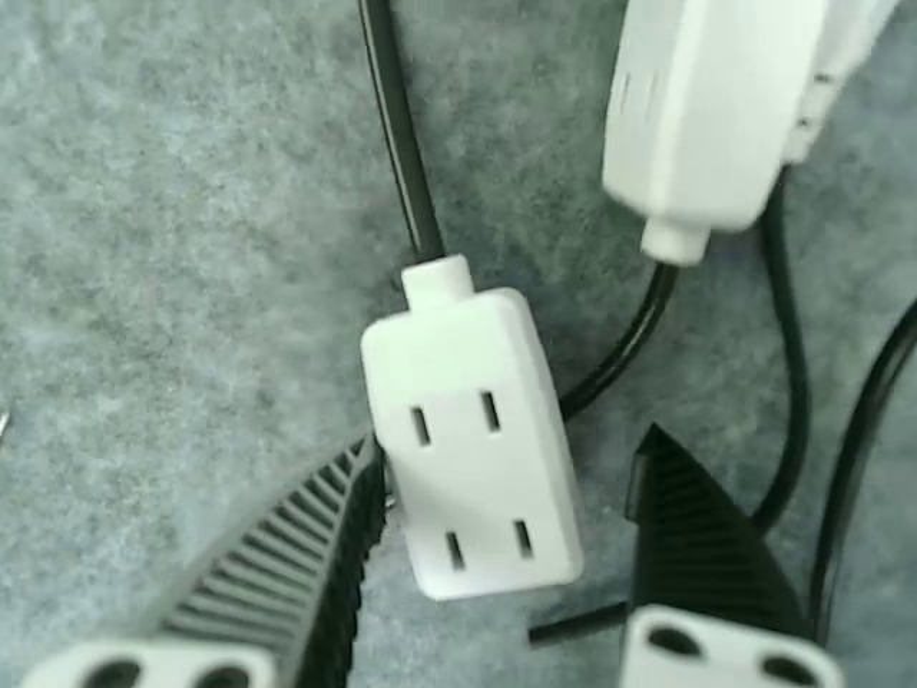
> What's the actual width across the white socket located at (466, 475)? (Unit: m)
roughly 0.028 meters
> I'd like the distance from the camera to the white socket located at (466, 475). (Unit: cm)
roughly 9.9 centimeters
